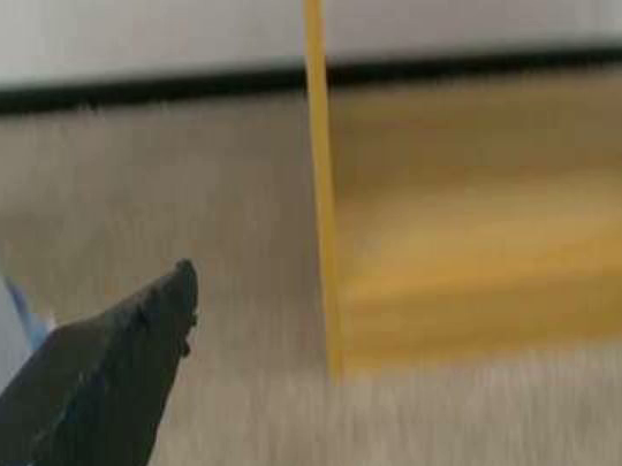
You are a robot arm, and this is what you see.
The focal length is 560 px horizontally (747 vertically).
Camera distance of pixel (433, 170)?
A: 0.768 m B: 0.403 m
A
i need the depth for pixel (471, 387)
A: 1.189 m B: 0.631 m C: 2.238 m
B
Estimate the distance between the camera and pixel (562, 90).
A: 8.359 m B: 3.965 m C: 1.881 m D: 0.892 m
D
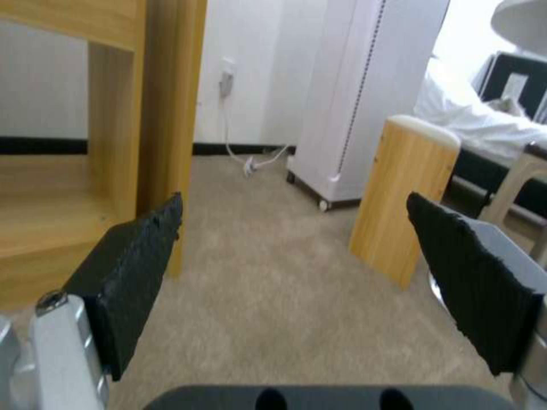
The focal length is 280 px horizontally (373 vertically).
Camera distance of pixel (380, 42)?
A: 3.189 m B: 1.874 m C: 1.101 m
C
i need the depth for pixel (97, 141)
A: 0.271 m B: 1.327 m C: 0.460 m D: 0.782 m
D
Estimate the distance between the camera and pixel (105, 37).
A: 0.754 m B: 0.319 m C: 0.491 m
C
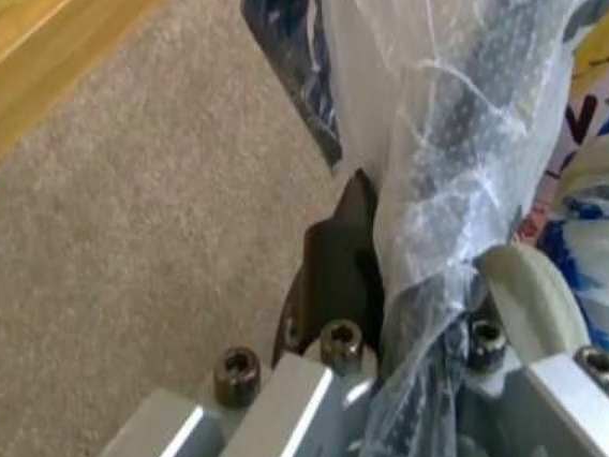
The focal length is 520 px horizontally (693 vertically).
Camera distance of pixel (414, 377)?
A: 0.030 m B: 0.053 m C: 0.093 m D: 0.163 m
C
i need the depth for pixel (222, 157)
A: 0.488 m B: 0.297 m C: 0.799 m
A
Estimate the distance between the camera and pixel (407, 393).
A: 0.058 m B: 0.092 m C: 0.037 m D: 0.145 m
B
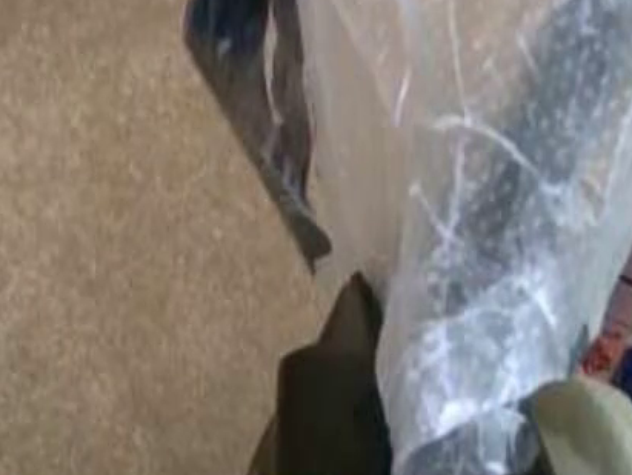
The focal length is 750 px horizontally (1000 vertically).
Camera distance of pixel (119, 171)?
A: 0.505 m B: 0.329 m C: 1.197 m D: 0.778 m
A
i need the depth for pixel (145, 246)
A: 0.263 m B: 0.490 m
B
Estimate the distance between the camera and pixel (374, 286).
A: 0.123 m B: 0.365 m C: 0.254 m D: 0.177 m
A
